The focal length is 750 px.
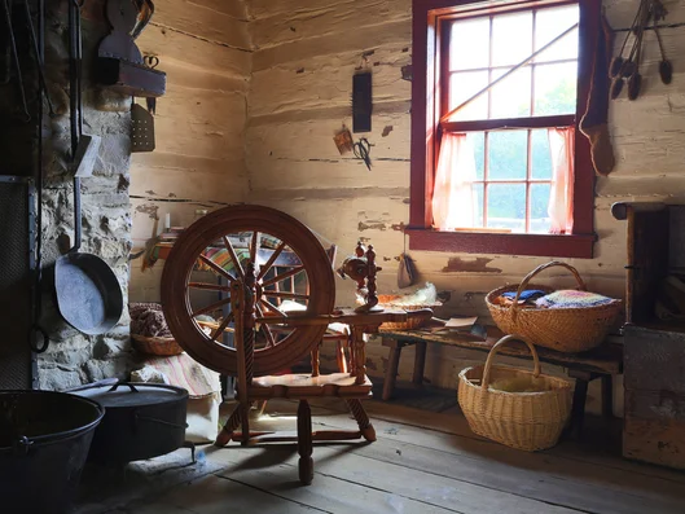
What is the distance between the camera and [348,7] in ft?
16.1

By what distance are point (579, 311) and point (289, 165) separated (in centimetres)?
244

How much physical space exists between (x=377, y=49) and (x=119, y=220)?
7.01 feet

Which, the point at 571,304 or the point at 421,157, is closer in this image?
the point at 571,304

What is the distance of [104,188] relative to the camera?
11.2ft

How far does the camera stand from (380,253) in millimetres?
4827

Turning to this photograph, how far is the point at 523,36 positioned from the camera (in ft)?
14.1

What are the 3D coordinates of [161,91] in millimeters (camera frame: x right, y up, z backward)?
(-831, 760, -3447)

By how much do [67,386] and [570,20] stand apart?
3.20 metres

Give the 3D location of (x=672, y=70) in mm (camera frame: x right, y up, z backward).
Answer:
(1658, 936, -3758)

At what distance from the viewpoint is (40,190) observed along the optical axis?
307cm

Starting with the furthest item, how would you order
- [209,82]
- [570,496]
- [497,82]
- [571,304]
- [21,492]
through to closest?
1. [209,82]
2. [497,82]
3. [571,304]
4. [570,496]
5. [21,492]

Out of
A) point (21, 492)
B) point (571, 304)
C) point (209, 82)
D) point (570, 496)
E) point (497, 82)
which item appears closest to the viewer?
point (21, 492)

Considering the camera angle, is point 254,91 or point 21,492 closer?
point 21,492

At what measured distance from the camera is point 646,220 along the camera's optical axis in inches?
138

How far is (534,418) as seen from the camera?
3440 millimetres

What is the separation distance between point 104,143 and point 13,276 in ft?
2.39

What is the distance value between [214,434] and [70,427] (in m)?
0.93

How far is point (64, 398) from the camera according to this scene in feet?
9.25

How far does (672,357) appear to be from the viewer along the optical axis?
10.6ft

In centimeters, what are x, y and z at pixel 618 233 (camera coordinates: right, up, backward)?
(146, 12, -396)

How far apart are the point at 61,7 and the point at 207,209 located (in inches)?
85.5

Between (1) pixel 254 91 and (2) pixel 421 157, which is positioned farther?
(1) pixel 254 91
